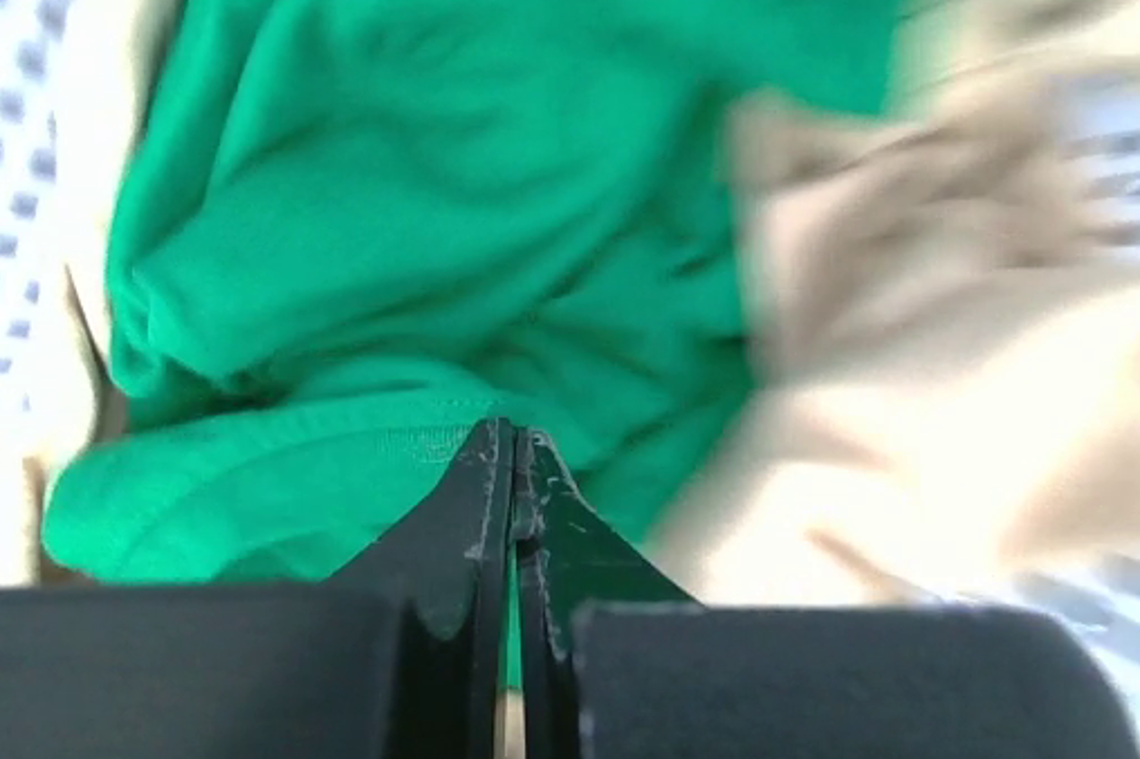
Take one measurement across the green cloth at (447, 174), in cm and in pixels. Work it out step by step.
Real size ≈ 12.3 cm
Endpoints: (153, 108), (733, 240)
Apparent size = sqrt((733 - 153)^2 + (240 - 108)^2) = 595 px
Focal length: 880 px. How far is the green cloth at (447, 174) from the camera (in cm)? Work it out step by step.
Depth = focal length * real size / apparent size = 880 * 12.3 / 595 = 18.2 cm
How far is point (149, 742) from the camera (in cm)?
3.1
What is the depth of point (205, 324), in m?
0.173
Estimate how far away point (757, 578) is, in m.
0.161
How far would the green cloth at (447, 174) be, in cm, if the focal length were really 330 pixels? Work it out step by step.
Depth = focal length * real size / apparent size = 330 * 12.3 / 595 = 6.8 cm
